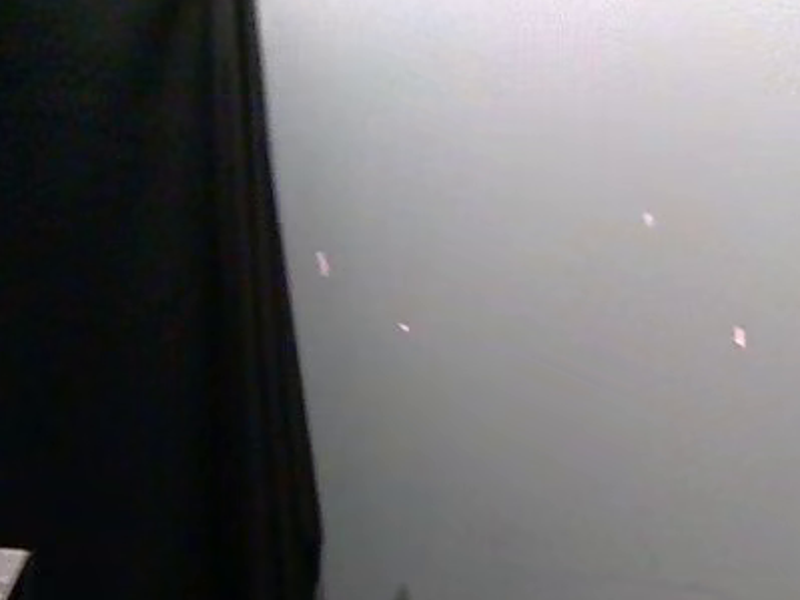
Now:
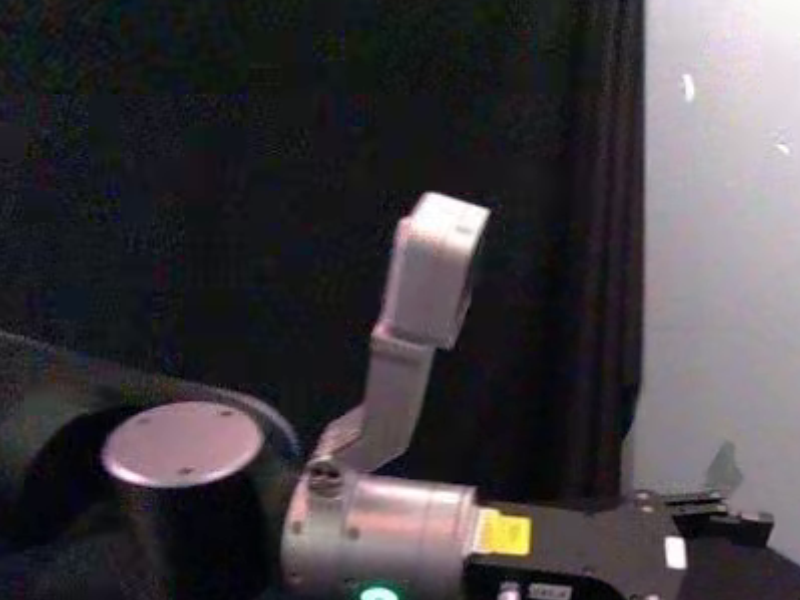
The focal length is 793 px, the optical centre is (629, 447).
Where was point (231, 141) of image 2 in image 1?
out of view
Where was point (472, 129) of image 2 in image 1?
[101, 314]
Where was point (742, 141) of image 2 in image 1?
[371, 317]
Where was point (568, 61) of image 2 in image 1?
[200, 239]
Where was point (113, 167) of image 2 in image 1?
out of view
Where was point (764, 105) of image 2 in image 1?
[383, 288]
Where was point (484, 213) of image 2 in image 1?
[18, 558]
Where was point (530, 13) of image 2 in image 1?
[151, 198]
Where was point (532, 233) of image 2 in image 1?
[185, 406]
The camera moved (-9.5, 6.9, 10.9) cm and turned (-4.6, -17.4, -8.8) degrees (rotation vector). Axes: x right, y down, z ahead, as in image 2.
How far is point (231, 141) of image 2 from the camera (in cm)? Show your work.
Match in image 1: out of view, so can't triangulate
Estimated depth ≈ 83.3 cm
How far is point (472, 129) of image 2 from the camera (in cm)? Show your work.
Match in image 1: (101, 314)
Lens distortion: small
With the camera's turn undone = (101, 314) rotated by (4.6, 17.4, 8.8) degrees = (418, 216)
Parallax in y = 216 − 129 = 87 px
Pixels from centre = 216 − 447 = -231 px
Depth = (focal length × move down − pixels from centre × move ahead) ÷ parallax = (793 × 6.9 − (-231) × 10.9) ÷ 87 = (5471.7 − (-2517.9)) ÷ 87 = 7989.6 ÷ 87 = 91.8 cm
